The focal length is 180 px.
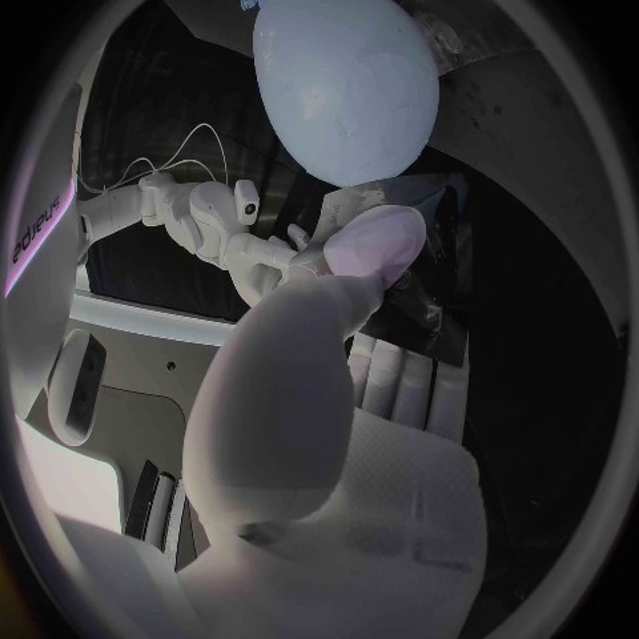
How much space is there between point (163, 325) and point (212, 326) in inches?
20.05

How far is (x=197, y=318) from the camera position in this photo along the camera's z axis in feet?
4.90

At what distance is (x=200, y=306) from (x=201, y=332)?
0.19 metres

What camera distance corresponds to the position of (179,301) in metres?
1.35

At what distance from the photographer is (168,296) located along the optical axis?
4.180ft

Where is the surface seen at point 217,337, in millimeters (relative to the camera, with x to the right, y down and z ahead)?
(-997, 125, 1552)

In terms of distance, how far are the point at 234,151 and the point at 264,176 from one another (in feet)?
0.73

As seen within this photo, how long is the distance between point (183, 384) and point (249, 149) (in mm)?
1478

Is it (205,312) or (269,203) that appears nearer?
(269,203)

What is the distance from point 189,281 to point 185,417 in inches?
34.74

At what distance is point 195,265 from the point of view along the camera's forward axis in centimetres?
117.7

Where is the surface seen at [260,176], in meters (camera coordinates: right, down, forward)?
(-0.381, -0.717, 0.940)

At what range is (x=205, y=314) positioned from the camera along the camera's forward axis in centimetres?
155.3

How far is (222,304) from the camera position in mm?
1510

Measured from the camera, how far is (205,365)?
1.38 metres

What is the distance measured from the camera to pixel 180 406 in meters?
1.11

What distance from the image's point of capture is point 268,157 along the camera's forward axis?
0.87 metres

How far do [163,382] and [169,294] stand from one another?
62.2cm

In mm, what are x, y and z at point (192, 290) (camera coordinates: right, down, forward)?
(-1125, -210, 1319)
